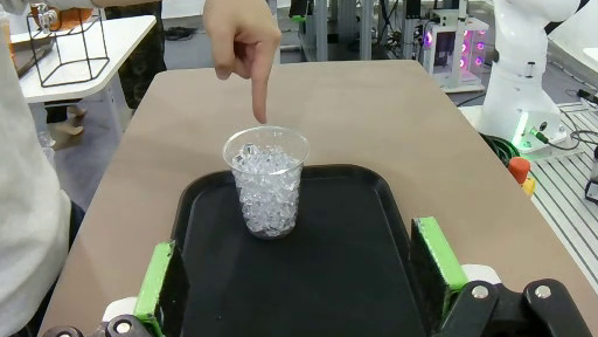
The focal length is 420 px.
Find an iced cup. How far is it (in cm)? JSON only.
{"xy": [264, 157], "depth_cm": 45.2}
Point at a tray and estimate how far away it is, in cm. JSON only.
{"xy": [317, 301], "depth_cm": 39.3}
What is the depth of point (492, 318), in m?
0.093
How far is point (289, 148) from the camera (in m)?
0.459
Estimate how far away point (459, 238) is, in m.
0.462
